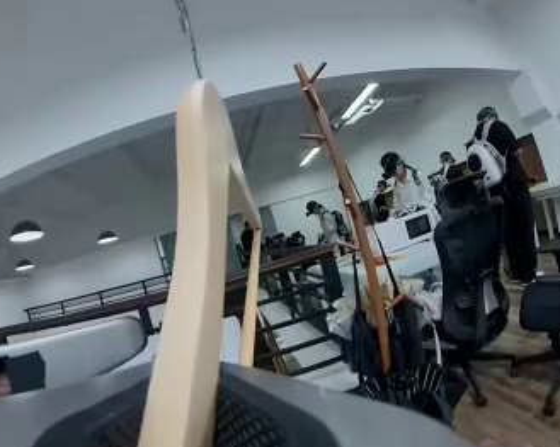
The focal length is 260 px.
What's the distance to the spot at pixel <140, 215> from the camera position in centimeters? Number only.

595

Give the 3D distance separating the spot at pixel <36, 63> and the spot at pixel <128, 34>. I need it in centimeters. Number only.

81

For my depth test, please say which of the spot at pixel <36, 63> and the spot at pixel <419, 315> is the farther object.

spot at pixel <36, 63>

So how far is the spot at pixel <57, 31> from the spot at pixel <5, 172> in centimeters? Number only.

127

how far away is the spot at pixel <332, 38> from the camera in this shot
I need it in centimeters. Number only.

193

